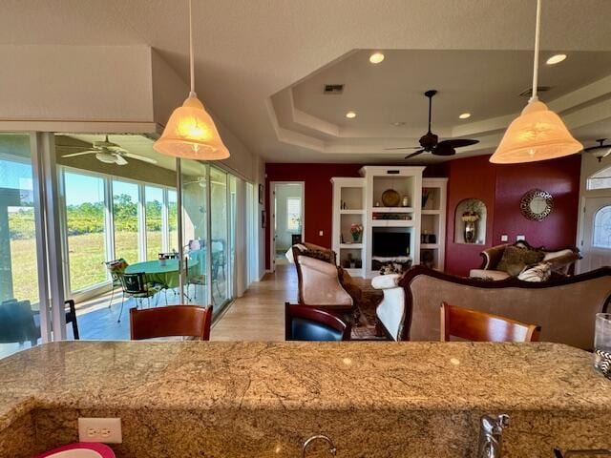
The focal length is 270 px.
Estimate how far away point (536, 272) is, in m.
2.551
